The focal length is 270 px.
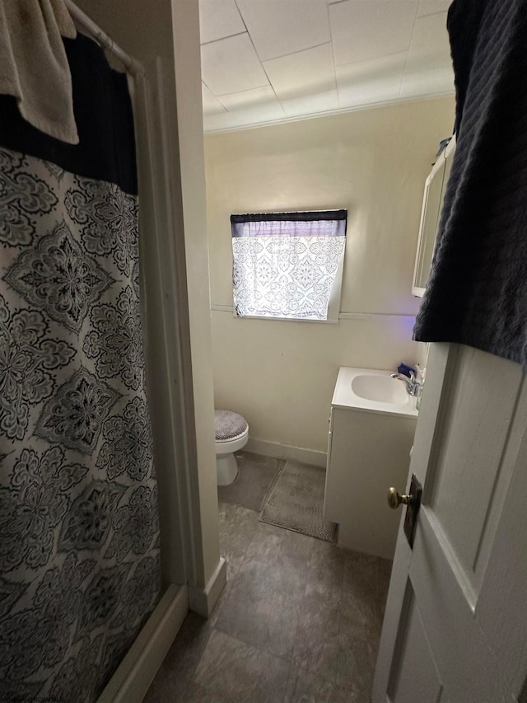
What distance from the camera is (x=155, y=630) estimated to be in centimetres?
101

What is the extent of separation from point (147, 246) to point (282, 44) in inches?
43.4

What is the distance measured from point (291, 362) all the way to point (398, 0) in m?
1.75

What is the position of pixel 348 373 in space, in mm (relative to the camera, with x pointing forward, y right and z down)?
(1849, 581, 151)

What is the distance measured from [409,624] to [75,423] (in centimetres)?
100

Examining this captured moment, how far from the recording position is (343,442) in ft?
4.64

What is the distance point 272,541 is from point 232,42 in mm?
2426

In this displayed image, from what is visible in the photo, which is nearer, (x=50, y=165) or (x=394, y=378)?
(x=50, y=165)

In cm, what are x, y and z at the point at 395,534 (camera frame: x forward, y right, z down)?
(144, 70, 97)

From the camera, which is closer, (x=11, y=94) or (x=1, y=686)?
(x=11, y=94)

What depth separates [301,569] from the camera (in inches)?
54.7

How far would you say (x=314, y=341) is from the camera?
197 centimetres

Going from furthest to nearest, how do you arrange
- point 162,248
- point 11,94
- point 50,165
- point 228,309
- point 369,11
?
point 228,309 → point 369,11 → point 162,248 → point 50,165 → point 11,94

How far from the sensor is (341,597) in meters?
1.27

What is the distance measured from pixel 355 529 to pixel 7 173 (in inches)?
75.8

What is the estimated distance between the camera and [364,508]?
1449mm

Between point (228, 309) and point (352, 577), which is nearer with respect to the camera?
point (352, 577)

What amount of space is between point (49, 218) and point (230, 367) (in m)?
1.73

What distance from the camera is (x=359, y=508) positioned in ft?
4.78

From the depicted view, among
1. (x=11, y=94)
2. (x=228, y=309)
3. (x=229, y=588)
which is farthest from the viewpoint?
(x=228, y=309)

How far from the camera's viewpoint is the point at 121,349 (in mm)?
794

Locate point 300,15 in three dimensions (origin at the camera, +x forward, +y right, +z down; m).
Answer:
(1.02, 0.14, -1.27)

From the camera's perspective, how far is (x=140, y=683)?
93cm
